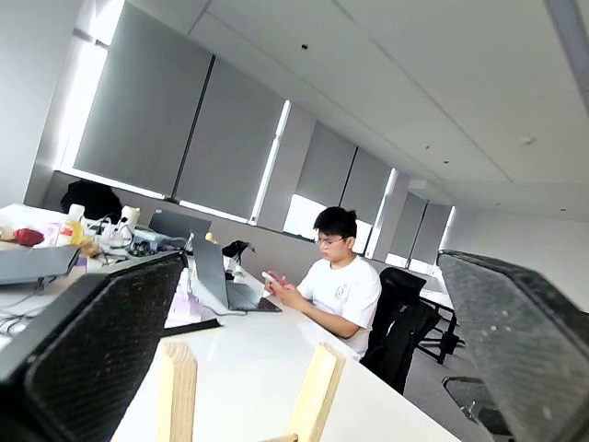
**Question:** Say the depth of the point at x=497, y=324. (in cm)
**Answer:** 6.7

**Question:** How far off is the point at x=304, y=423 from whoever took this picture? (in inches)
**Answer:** 12.2

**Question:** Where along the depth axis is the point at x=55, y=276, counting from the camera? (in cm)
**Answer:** 68.5

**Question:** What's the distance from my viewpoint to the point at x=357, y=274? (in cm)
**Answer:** 135.3

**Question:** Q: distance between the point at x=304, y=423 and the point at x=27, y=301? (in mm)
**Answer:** 735

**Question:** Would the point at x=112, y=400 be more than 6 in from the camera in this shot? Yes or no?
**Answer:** No.

